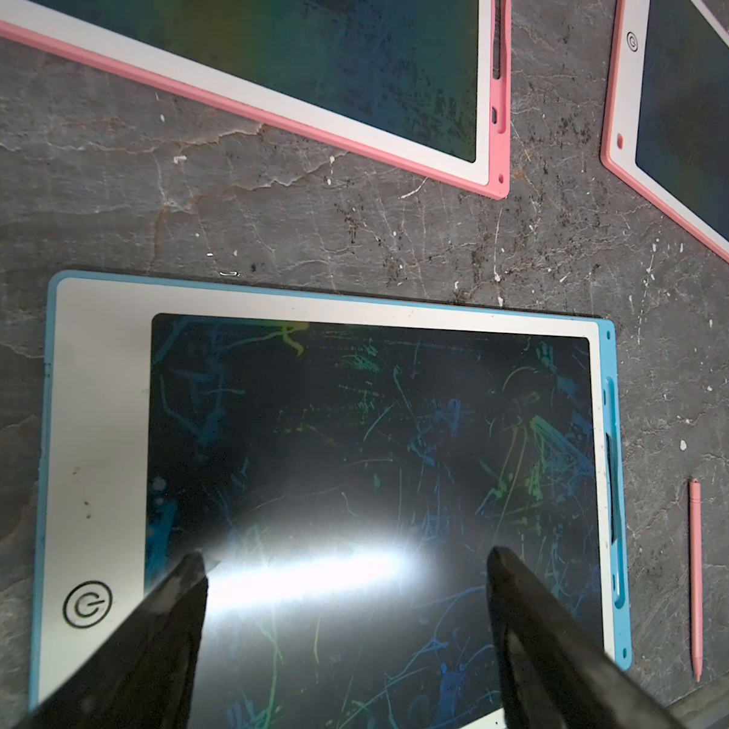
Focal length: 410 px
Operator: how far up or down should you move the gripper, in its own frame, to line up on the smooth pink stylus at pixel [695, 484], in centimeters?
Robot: Down 11.2 cm
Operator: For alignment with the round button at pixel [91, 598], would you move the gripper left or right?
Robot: Left
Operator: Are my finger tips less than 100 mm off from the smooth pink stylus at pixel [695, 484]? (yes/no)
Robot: No
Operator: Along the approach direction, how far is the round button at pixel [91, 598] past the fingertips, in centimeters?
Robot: Around 1.8 cm
